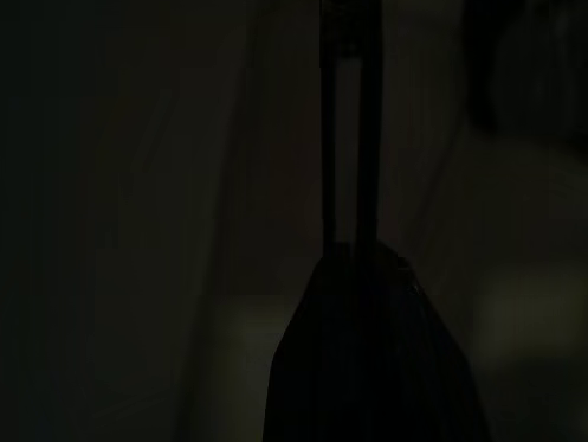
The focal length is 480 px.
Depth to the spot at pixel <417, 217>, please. approx. 24.1 inches
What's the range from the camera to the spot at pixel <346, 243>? approx. 4.1 inches
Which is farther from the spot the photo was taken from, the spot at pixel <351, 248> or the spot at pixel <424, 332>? the spot at pixel <351, 248>
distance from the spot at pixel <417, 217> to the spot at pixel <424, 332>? approx. 21.8 inches
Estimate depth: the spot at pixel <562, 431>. approx. 32.3 inches
